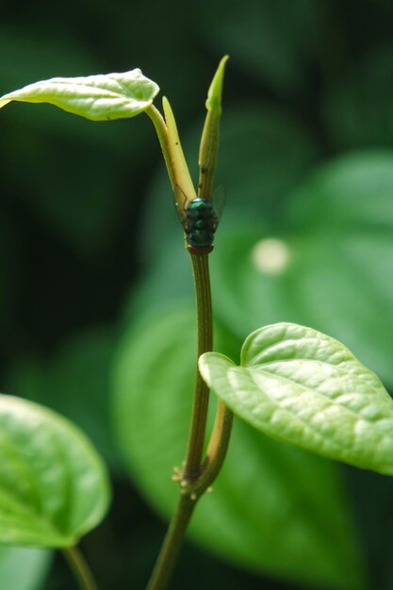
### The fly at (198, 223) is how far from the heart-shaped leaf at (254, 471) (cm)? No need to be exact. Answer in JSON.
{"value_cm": 12}

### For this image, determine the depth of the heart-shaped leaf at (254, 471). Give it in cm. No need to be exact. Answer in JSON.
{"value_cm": 26}

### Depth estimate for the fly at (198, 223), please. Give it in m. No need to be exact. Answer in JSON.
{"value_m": 0.15}

